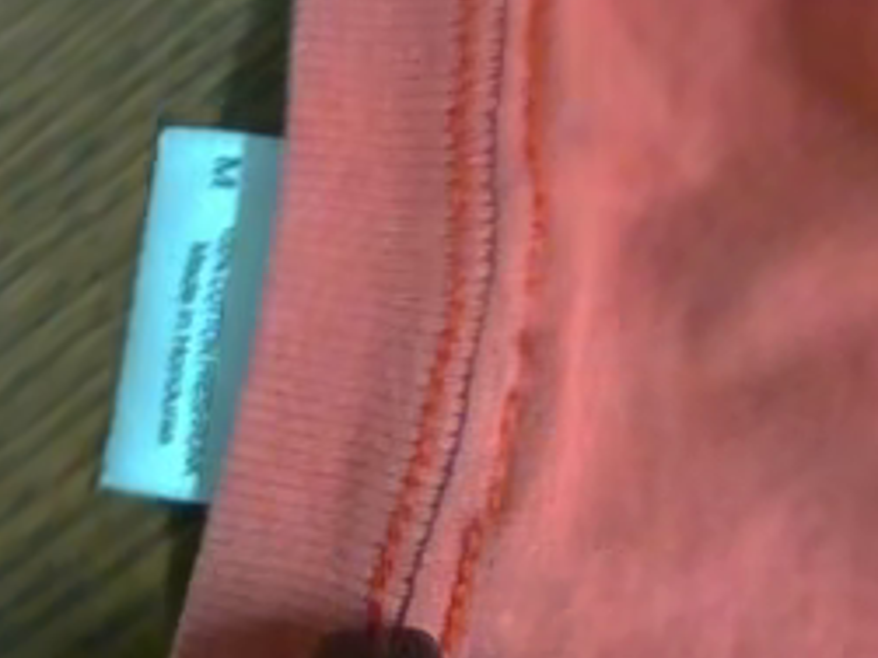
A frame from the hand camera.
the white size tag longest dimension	4 cm.
